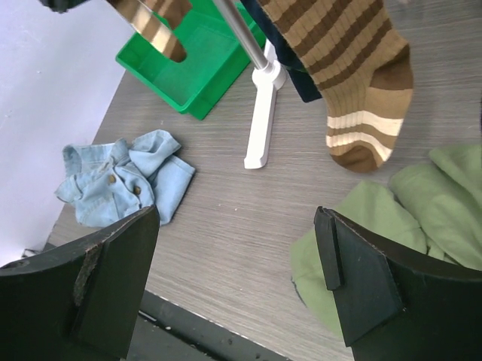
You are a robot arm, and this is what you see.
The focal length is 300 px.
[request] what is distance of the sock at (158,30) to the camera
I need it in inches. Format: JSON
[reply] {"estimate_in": 14.4}
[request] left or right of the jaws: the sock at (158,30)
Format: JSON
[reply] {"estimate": "left"}
